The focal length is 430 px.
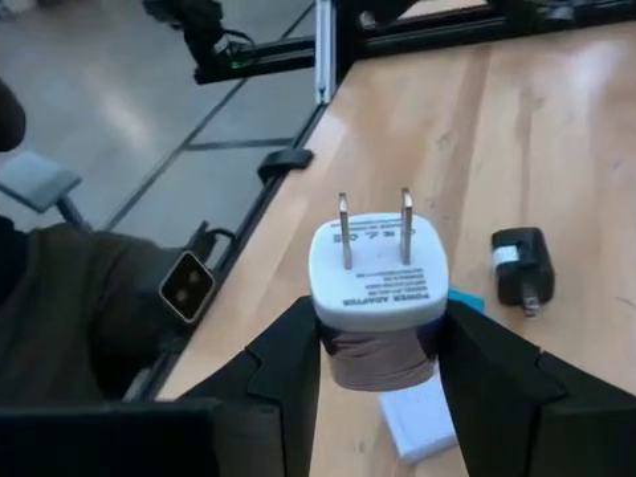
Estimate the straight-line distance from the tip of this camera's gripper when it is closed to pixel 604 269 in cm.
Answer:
22.1

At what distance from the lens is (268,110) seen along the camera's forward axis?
2.499 metres

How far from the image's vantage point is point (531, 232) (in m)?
0.256

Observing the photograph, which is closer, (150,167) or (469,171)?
(469,171)

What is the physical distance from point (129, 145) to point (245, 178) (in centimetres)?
115.0

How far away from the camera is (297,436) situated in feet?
0.242

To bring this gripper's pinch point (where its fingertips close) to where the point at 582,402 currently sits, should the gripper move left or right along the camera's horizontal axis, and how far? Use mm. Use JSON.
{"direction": "right", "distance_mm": 21}

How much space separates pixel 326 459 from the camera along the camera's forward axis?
23.3 centimetres

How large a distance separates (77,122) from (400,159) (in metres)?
3.579

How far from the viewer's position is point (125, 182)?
241.6cm

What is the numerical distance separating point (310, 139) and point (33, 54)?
219.98 inches

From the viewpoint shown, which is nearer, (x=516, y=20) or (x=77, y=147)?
(x=516, y=20)

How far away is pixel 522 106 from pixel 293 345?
1.331 feet

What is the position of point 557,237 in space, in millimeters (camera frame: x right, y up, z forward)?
(164, 0, 285)

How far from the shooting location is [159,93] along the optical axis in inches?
127.79

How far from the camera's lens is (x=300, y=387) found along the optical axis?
7.3cm

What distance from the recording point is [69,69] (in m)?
4.334

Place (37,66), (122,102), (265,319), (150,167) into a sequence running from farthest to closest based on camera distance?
(37,66) → (122,102) → (150,167) → (265,319)

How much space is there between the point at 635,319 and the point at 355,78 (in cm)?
42.5

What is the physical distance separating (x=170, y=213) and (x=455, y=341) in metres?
2.091

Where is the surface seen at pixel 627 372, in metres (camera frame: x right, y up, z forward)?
(0.160, -0.070, 0.213)

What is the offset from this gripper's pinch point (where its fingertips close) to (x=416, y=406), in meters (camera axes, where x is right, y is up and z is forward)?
(0.037, -0.069, 0.114)

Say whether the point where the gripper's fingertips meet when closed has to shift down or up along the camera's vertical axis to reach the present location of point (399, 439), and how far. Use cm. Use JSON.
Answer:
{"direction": "down", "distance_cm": 8.3}

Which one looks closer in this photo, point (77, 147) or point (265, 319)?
point (265, 319)

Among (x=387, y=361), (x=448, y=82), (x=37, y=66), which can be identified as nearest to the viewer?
(x=387, y=361)

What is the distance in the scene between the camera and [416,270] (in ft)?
0.281

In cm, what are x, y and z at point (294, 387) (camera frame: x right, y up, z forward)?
(-0.4, -2.4, 6.9)
